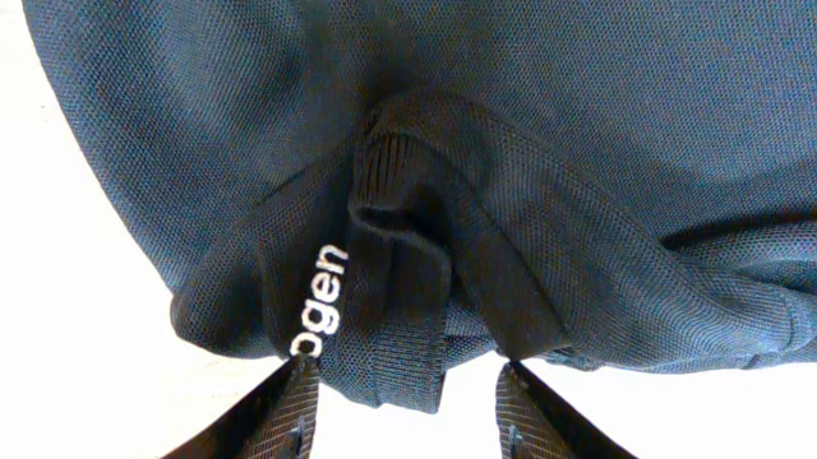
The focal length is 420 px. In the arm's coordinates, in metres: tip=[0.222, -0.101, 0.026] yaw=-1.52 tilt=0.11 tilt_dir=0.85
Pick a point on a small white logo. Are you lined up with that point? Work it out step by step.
Small white logo: at (324, 286)
Going straight down, the gripper lands at: (407, 365)
Offset right in the picture ≈ -0.021 m
Offset up in the picture ≈ 0.015 m
Picture right, in the arm's axes = (cos(yaw), sin(yaw)) = (cos(-1.52), sin(-1.52)) = (0.051, -0.999)
Picture up, in the arm's axes = (-sin(yaw), cos(yaw)) = (0.999, 0.051)
Move = offset right × picture right + offset up × picture up = -0.021 × (0.051, -0.999) + 0.015 × (0.999, 0.051) = (0.014, 0.022) m
Goal = tip + move = (0.222, -0.101) + (0.014, 0.022) = (0.236, -0.079) m
Distance to move = √(0.014² + 0.022²) = 0.026 m
Lined up (within 0.02 m)? 0.026 ≥ 0.02, so no
